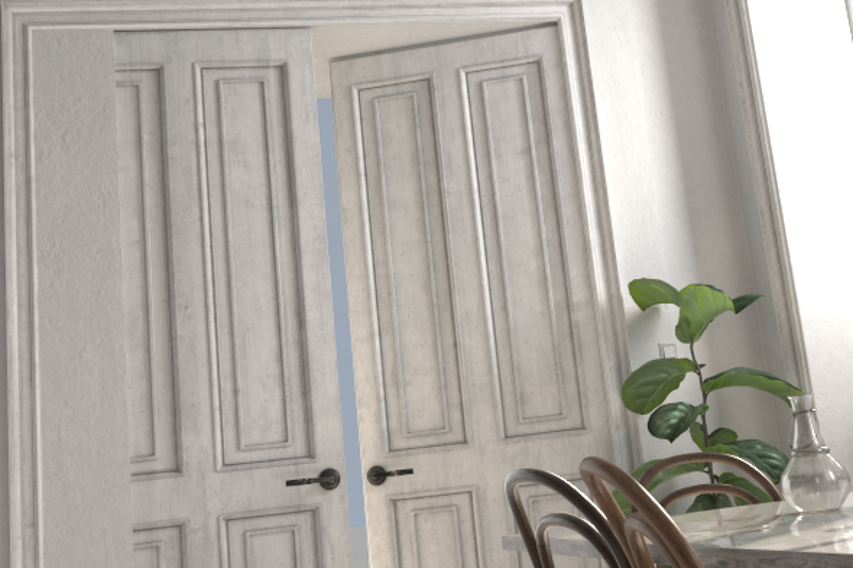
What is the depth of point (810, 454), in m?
2.412
